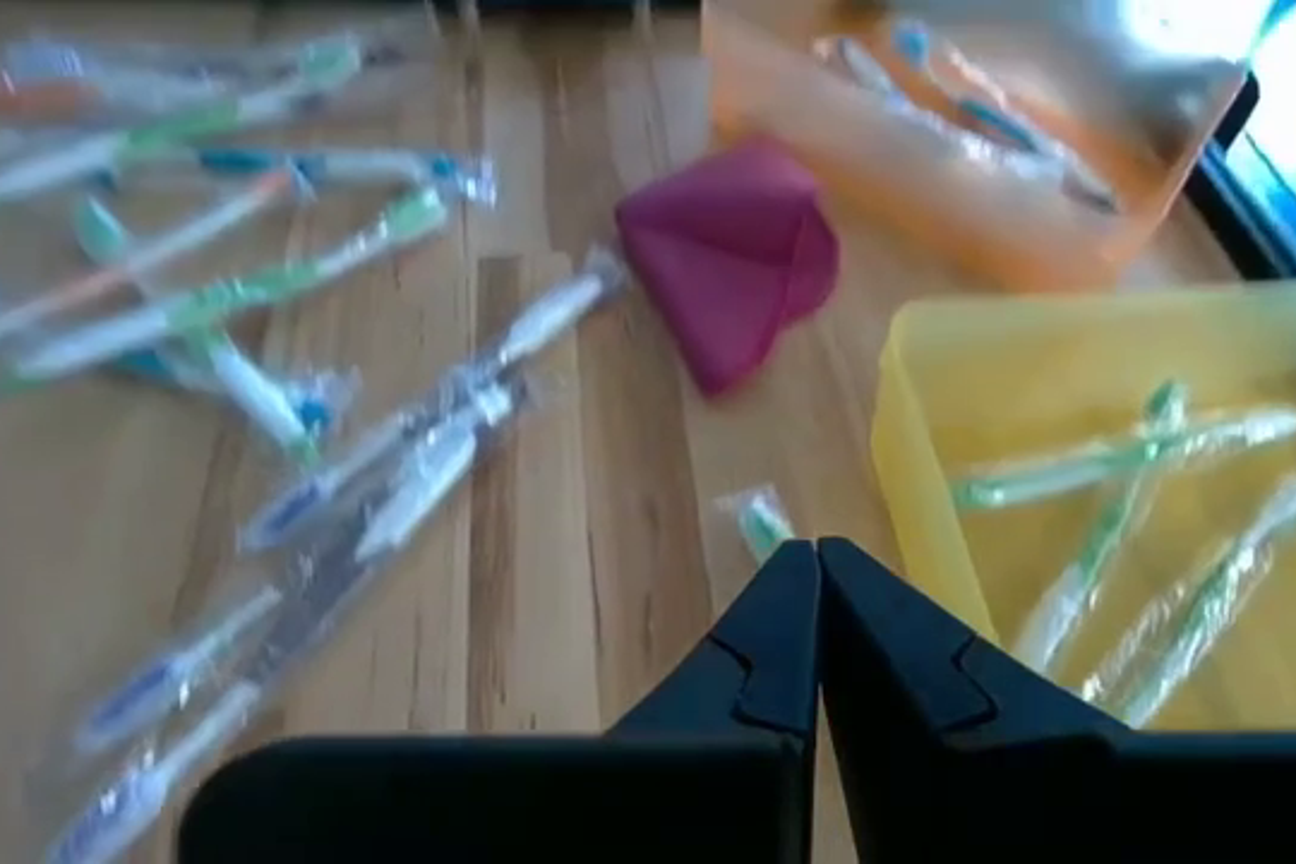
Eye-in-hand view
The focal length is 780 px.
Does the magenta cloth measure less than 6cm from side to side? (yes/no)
no
